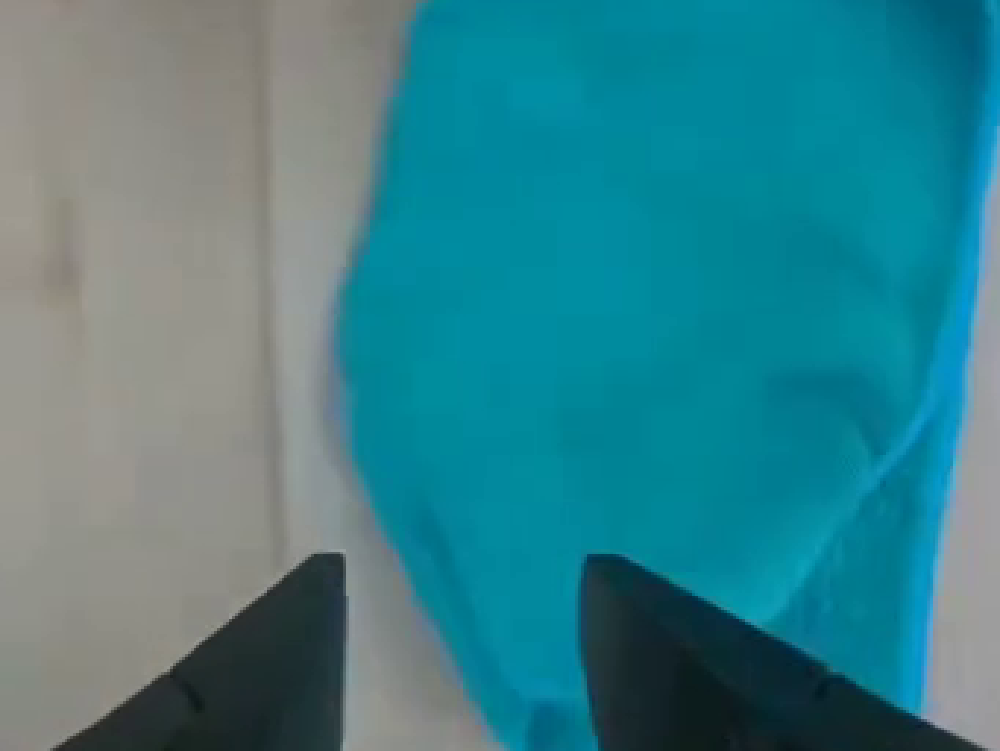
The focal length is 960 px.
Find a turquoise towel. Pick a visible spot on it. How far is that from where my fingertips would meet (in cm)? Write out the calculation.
Where the fingertips would meet: at (465, 587), depth ~ 10.9 cm
Turquoise towel: at (652, 335), depth ~ 22.3 cm
Ahead = object depth - fingertip depth = 22.3 - 10.9 = 11.4 cm
Right of the fingertips ~ 5.5 cm
Down from the fingertips ~ -3.9 cm
Straight-line distance = sqrt(ahead**2 + right**2 + down**2) = sqrt(11.4**2 + 5.5**2 + (-3.9)**2) = 13.2 cm
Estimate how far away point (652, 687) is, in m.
0.084
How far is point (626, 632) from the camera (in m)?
0.090
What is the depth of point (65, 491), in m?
0.209
